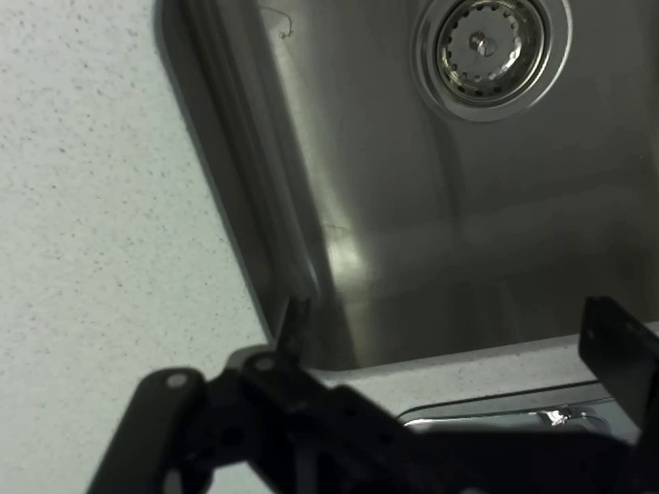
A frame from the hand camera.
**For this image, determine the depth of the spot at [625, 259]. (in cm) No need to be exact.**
Looks like 43 cm.

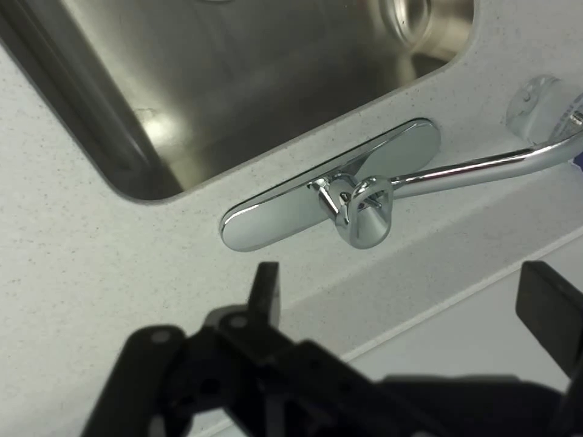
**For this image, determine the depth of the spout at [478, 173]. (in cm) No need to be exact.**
Looks like 38 cm.

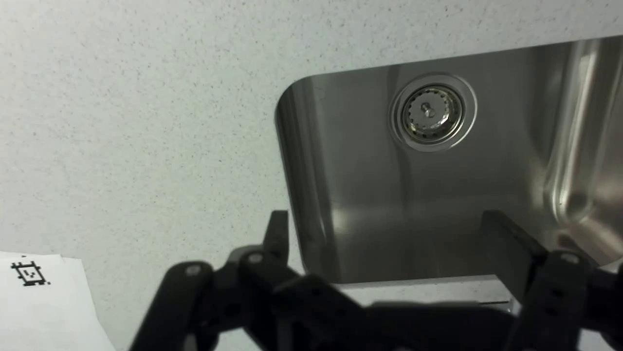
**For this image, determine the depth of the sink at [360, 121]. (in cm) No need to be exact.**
Looks like 51 cm.

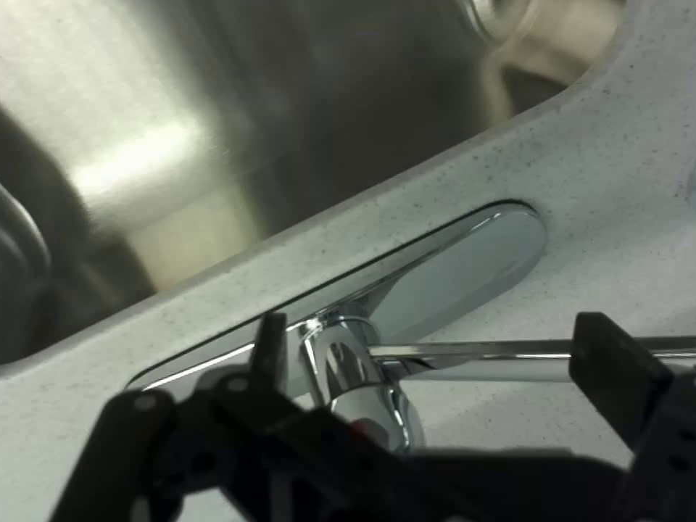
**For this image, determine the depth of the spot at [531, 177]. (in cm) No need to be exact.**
Looks like 28 cm.

